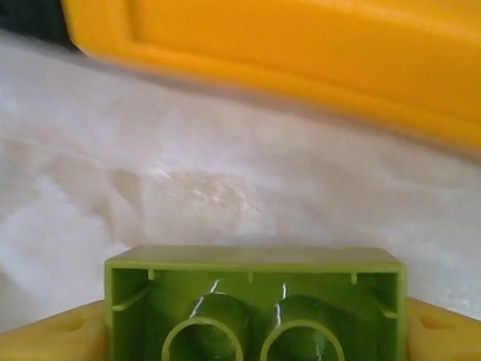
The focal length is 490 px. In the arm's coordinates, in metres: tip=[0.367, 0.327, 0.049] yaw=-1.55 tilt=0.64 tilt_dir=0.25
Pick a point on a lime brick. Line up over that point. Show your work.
Lime brick: pixel (254, 329)
Where the gripper would land: (246, 325)
Gap right in the picture ≈ 0.003 m
Gap up in the picture ≈ 0.002 m
Picture right, in the arm's axes = (cos(yaw), sin(yaw)) = (cos(-1.55), sin(-1.55)) = (0.021, -1.000)
Picture up, in the arm's axes = (-sin(yaw), cos(yaw)) = (1.000, 0.021)
Move = gap right × picture right + gap up × picture up = 0.003 × (0.021, -1.000) + 0.002 × (1.000, 0.021) = (0.002, -0.003) m
New position = tip + move = (0.367, 0.327) + (0.002, -0.003) = (0.369, 0.324) m
Length of the move = √(0.002² + (-0.003)²) = 0.004 m
Already lined up (within 0.02 m)? 0.004 < 0.02, so yes
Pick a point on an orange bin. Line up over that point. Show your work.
Orange bin: pixel (343, 61)
Where the gripper would land: (246, 325)
Gap right in the picture ≈ 0.020 m
Gap up in the picture ≈ 0.051 m
Picture right, in the arm's axes = (cos(yaw), sin(yaw)) = (cos(-1.55), sin(-1.55)) = (0.021, -1.000)
Picture up, in the arm's axes = (-sin(yaw), cos(yaw)) = (1.000, 0.021)
Move = gap right × picture right + gap up × picture up = 0.020 × (0.021, -1.000) + 0.051 × (1.000, 0.021) = (0.051, -0.019) m
New position = tip + move = (0.367, 0.327) + (0.051, -0.019) = (0.418, 0.308) m
Length of the move = √(0.051² + (-0.019)²) = 0.054 m
Already lined up (within 0.02 m)? 0.054 ≥ 0.02, so no
